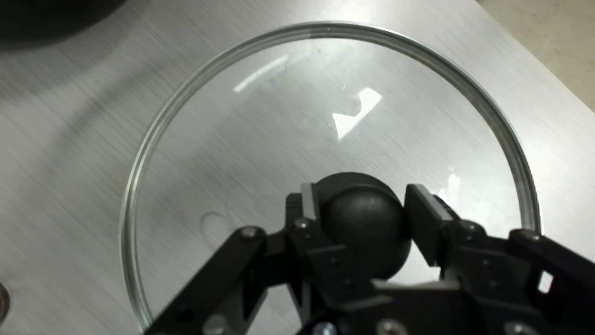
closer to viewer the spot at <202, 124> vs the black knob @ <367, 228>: black knob @ <367, 228>
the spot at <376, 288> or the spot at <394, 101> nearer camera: spot at <376, 288>
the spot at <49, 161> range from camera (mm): 295
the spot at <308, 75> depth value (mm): 338
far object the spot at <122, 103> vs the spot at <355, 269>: spot at <122, 103>
